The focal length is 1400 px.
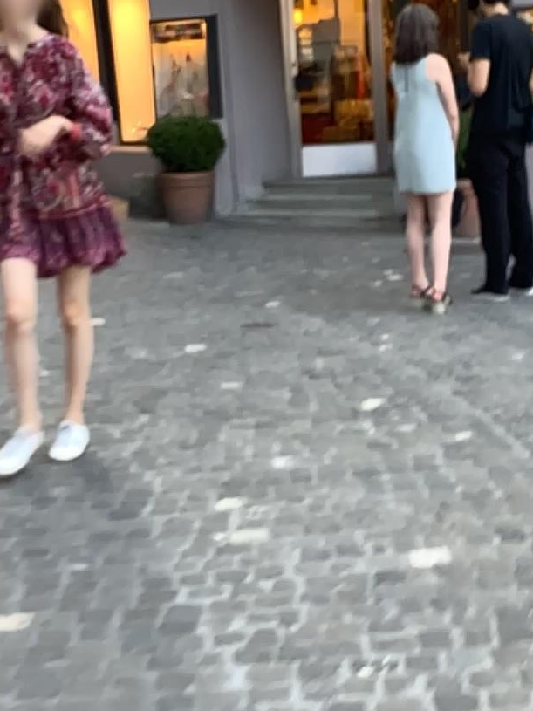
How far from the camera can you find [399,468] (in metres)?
4.60

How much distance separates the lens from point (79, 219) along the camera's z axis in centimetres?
483

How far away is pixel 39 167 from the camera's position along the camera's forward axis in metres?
4.83

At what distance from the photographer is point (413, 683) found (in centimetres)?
303

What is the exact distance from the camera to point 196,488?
4.53 metres

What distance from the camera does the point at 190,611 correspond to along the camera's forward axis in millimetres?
3498

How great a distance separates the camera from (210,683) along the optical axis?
309 centimetres
